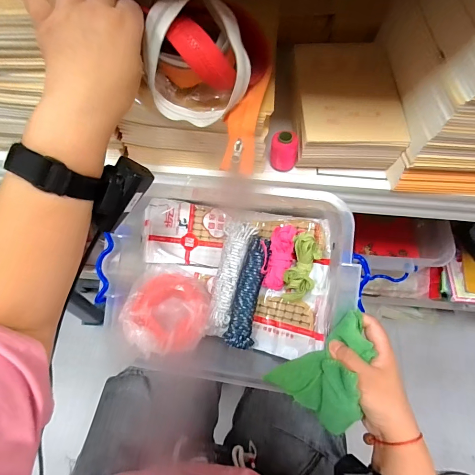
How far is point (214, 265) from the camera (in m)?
0.389
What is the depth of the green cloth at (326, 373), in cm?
37.2
